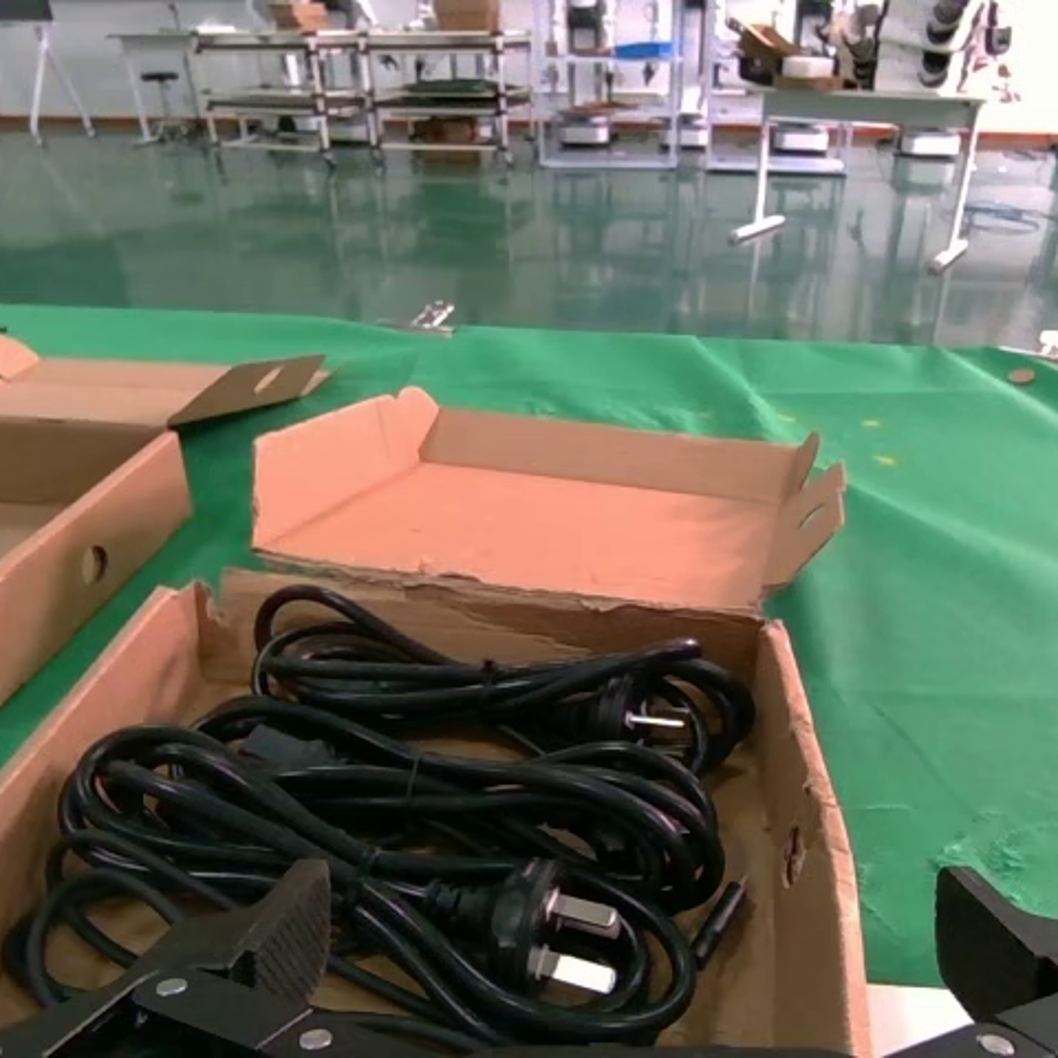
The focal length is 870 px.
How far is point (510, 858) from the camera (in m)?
0.256
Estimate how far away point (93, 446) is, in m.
0.465
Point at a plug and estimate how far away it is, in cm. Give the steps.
Pixel: (510, 915)
Opposite edges: (438, 923), (617, 927)
Size in pixels = sqrt((617 - 438)^2 + (927 - 923)^2) = 179 px
True size: about 5.0 cm
Depth = focal length * true size / size in pixels = 870 * 5.0 / 179 = 24.3 cm
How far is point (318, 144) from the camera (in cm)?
509.3
